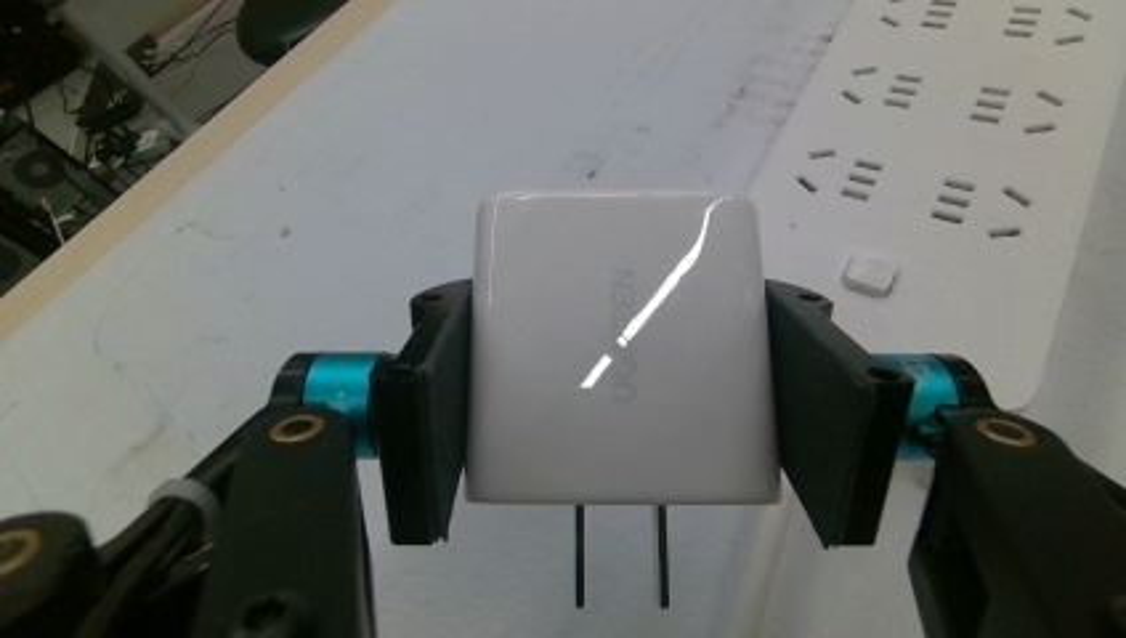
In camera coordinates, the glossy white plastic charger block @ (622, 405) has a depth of 7.5 centimeters.
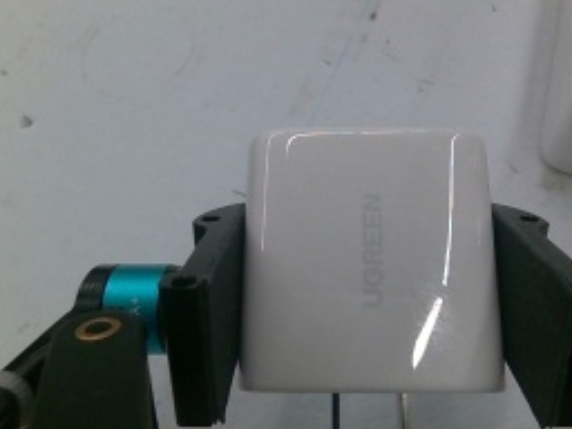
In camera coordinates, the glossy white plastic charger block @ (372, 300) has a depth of 7.4 centimeters.
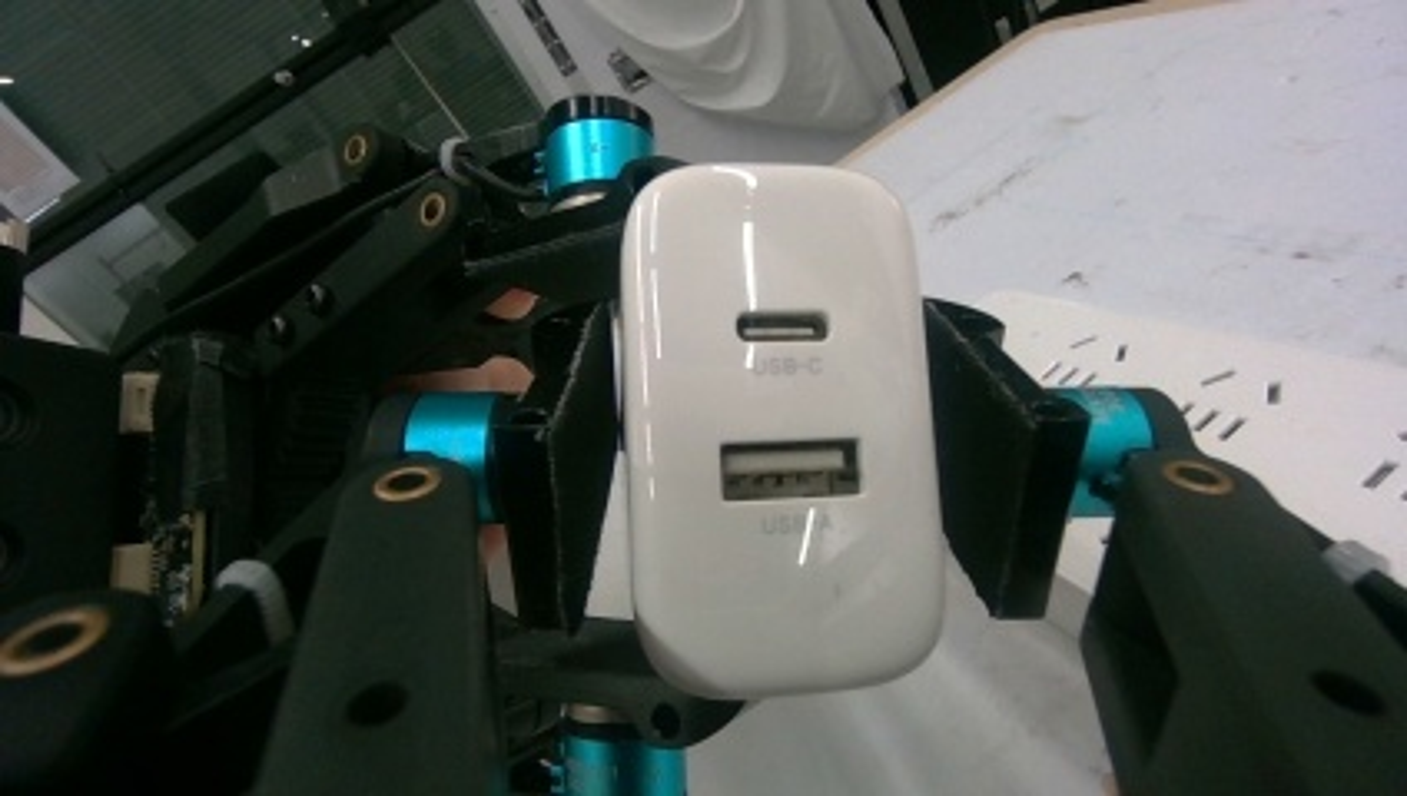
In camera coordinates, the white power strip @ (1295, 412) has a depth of 16.2 centimeters.
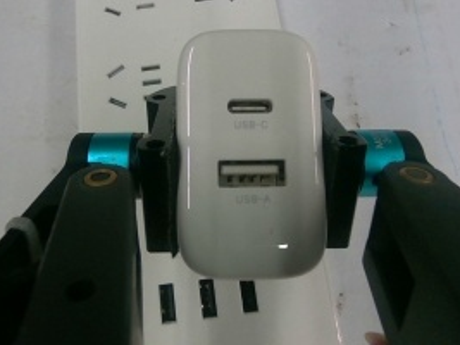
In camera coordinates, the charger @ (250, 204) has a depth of 8.9 centimeters.
